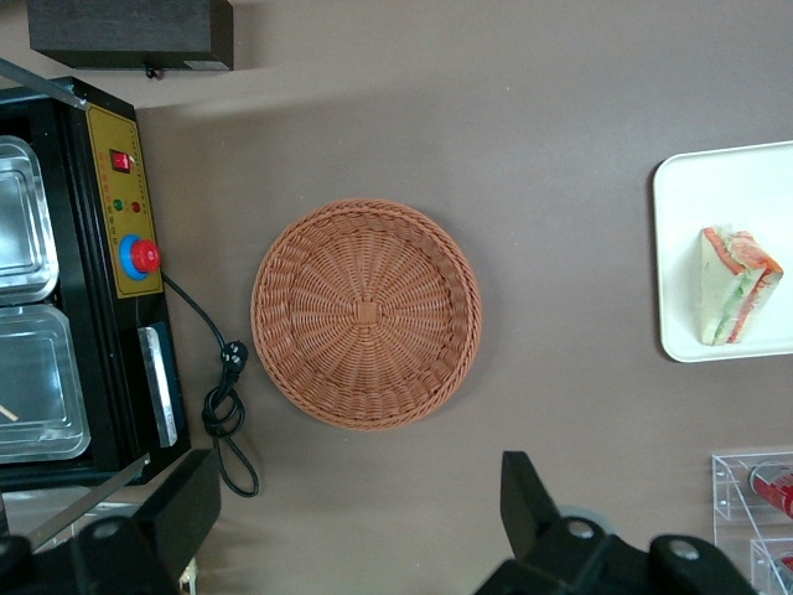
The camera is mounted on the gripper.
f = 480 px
Measure the width of the round brown basket at (367, 304) from the image. Reply in plain English.
Answer: 0.288 meters wide.
Could you figure out which of the tray at (739, 186) and the sandwich at (739, 278) is farther away? Reply in plain English.
Answer: I think the tray.
distance from camera to the round brown basket at (367, 304)? Reply in plain English.
Answer: It's roughly 0.637 meters from the lens.
